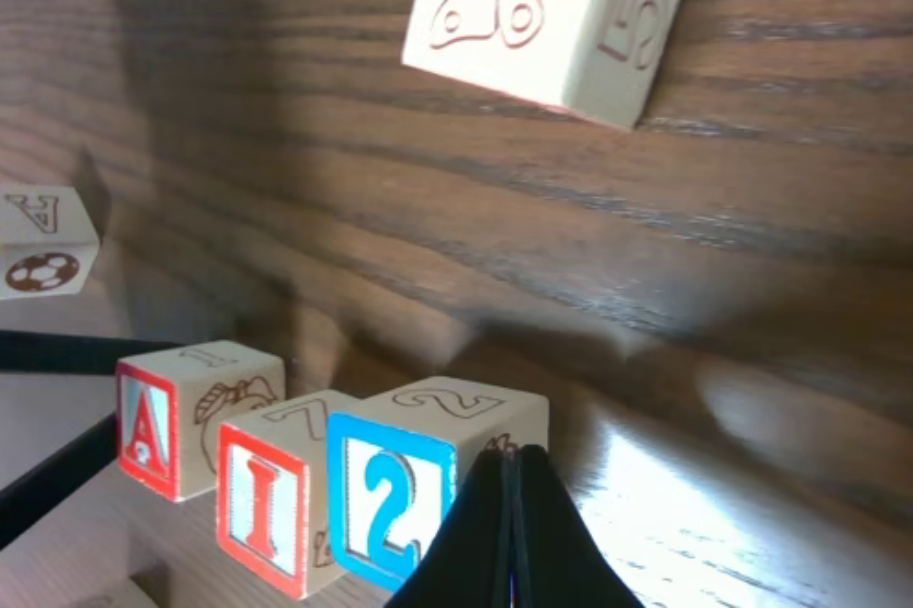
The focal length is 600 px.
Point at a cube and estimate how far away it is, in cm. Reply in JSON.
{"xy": [188, 386], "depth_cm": 14.0}
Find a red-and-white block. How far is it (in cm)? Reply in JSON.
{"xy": [274, 518], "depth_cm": 11.8}
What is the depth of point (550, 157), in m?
0.113
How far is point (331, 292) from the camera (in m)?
0.149
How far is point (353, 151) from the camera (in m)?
0.141
